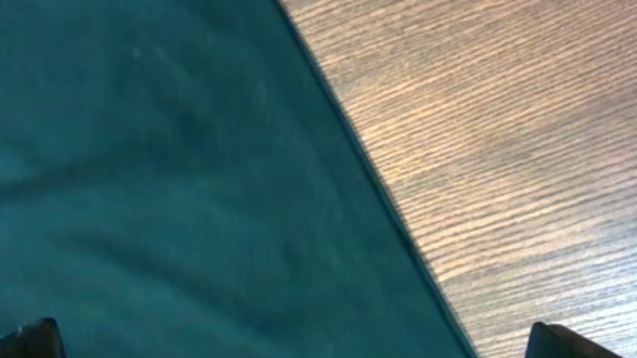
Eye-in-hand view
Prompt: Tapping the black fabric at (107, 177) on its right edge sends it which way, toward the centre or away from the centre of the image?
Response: away from the centre

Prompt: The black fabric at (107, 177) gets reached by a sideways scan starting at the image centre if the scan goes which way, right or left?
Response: left

